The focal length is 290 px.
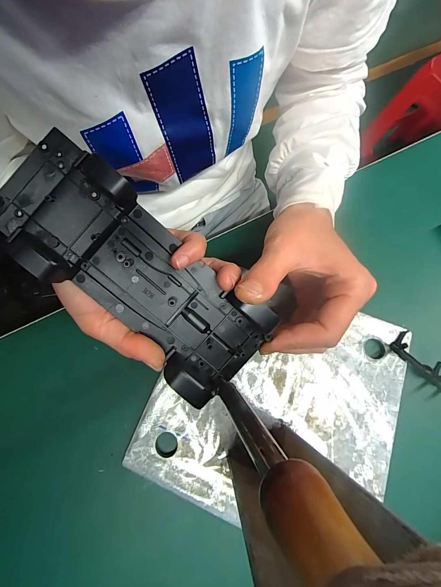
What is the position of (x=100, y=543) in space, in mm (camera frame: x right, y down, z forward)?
(-96, 195, 240)

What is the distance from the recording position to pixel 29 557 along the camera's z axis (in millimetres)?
233

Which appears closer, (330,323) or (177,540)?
(330,323)

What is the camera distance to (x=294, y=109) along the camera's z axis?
1.037 ft

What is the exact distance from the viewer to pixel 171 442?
24.8 cm

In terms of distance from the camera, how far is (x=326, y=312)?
0.659 ft

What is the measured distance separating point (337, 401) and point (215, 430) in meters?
0.107

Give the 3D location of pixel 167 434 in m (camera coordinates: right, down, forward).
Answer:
(-0.046, 0.115, 0.249)

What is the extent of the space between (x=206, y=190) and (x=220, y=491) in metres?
0.320

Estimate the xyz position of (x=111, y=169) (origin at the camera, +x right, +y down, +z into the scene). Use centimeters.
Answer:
(-6.5, -7.4, 15.8)

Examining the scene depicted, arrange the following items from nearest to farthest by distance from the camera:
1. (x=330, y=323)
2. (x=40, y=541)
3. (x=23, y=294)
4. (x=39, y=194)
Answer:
(x=39, y=194) → (x=330, y=323) → (x=40, y=541) → (x=23, y=294)

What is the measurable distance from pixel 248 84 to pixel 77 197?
6.73 inches

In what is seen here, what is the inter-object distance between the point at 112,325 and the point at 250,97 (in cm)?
22.3

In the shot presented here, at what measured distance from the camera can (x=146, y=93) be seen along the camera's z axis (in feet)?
0.669

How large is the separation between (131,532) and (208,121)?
1.137ft

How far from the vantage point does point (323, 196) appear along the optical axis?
23.8 centimetres

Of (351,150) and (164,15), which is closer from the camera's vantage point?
(164,15)

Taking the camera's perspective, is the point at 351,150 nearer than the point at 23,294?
Yes

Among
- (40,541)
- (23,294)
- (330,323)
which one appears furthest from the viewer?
(23,294)

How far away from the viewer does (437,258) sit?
1.020 feet

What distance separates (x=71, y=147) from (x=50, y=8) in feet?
0.259

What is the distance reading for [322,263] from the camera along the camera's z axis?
208 millimetres

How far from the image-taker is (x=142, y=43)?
0.176 meters
